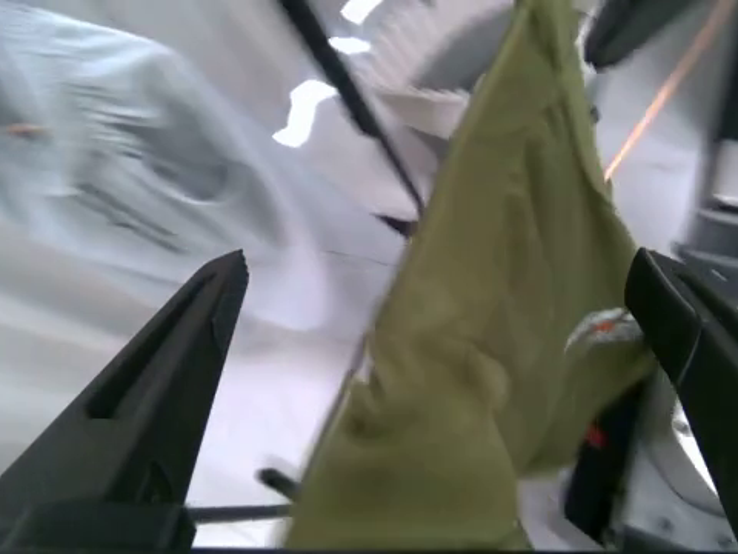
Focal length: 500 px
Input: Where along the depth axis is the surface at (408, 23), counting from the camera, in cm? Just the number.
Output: 105.6
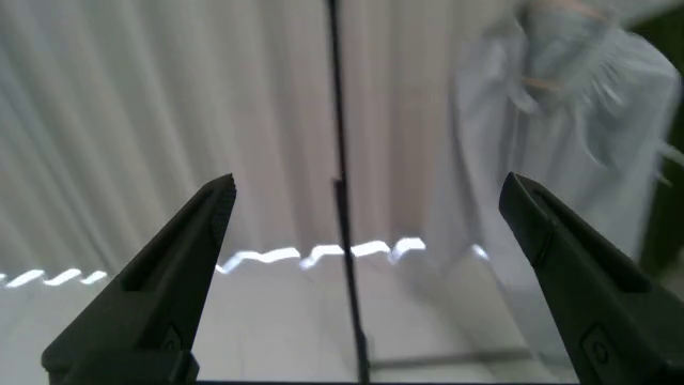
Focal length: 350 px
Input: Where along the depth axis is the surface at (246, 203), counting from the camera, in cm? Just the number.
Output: 153.1
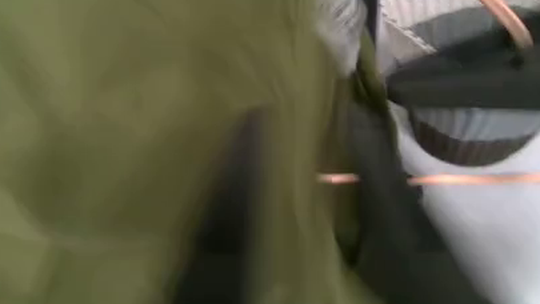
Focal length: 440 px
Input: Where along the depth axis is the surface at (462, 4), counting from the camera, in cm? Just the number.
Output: 109.2
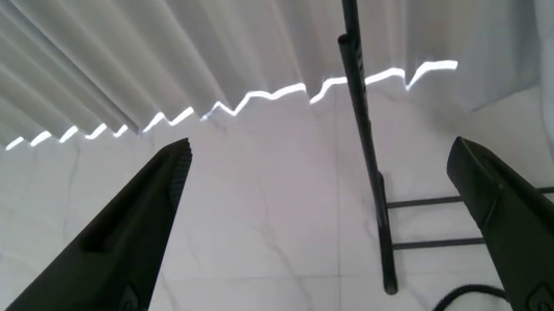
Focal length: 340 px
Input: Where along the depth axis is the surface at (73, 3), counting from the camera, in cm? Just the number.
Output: 121.6
